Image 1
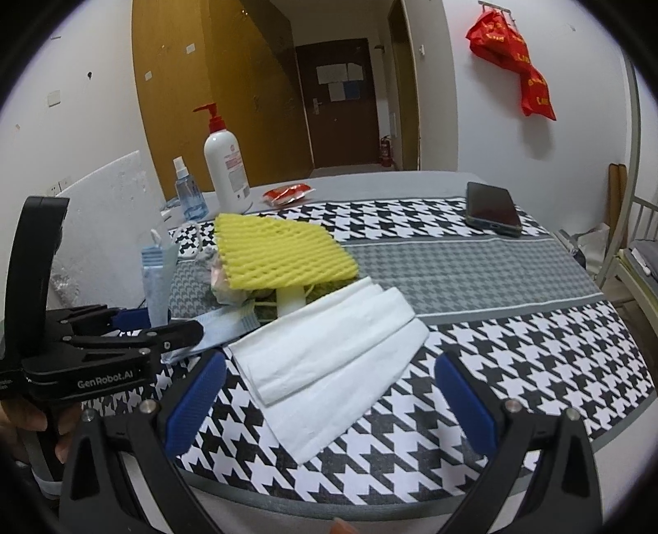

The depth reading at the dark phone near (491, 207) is 28 cm.
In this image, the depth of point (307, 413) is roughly 13 cm.
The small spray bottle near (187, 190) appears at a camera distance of 40 cm.
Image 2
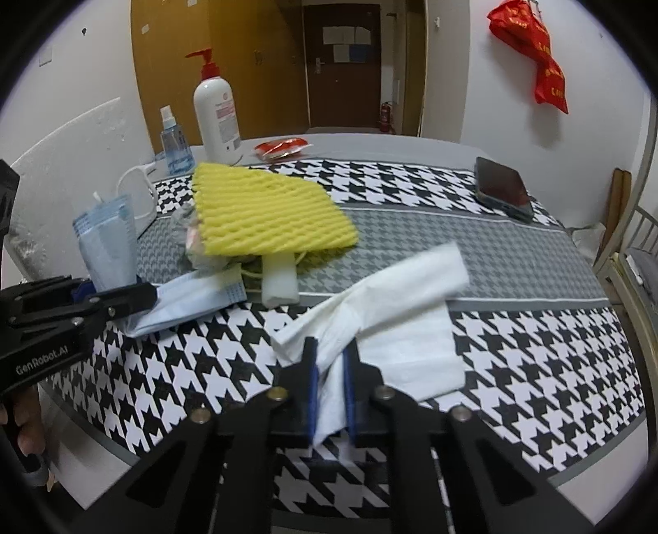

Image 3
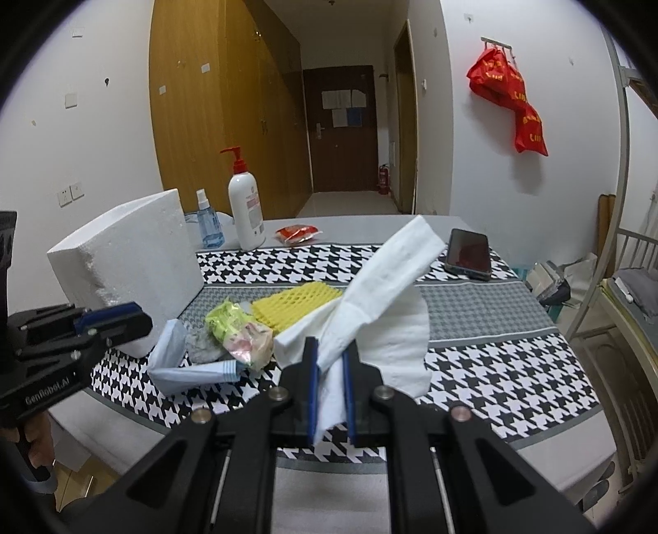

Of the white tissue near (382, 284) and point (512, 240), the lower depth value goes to the white tissue near (382, 284).
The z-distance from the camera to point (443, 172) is 126 cm.
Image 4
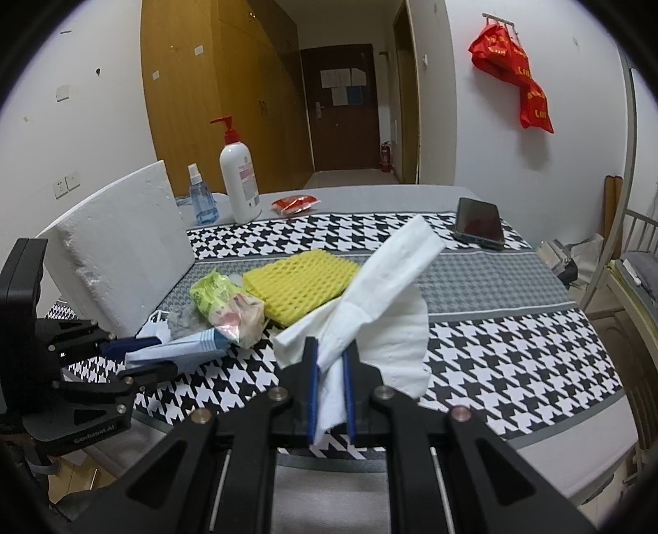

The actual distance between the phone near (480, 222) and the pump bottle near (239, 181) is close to 39 cm.
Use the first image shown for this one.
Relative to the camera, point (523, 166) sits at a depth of 97 cm.
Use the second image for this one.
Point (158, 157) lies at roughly 122 cm from the camera.
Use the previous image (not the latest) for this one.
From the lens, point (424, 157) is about 163 cm away.
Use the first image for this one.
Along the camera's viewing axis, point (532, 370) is 12 cm out.
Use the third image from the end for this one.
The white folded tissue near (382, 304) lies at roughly 13 cm from the camera.
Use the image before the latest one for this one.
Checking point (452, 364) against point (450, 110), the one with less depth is point (452, 364).
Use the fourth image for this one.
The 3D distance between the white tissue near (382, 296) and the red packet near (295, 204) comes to 33 cm.
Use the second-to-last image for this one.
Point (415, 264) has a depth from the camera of 14 cm.
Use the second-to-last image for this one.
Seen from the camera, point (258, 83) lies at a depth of 154 cm.
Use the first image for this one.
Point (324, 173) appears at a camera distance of 336 cm.
